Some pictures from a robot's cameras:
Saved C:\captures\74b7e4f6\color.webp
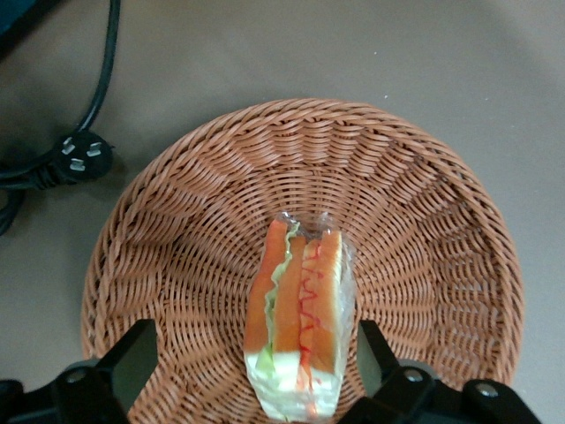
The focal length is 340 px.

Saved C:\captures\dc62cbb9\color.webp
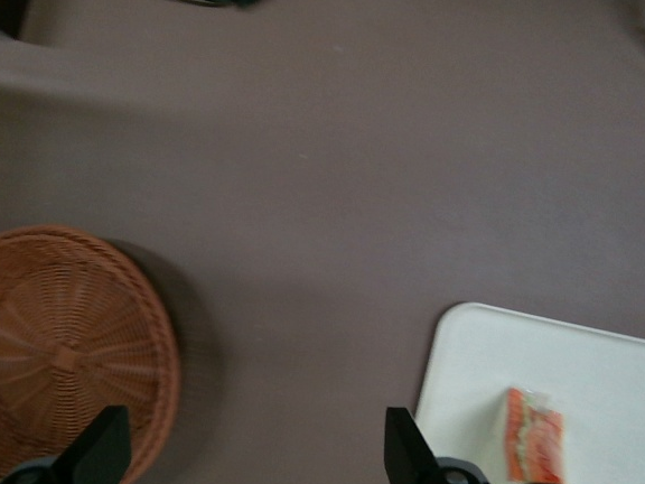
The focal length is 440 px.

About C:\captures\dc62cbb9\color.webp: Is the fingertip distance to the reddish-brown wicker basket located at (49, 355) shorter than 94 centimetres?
yes
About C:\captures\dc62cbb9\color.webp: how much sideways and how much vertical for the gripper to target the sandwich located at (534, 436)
21.9 centimetres to the right / 12.0 centimetres down
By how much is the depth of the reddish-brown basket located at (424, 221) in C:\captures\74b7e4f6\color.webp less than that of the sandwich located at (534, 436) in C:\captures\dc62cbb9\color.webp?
10.2 centimetres
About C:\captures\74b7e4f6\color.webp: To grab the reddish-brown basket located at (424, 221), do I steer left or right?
right
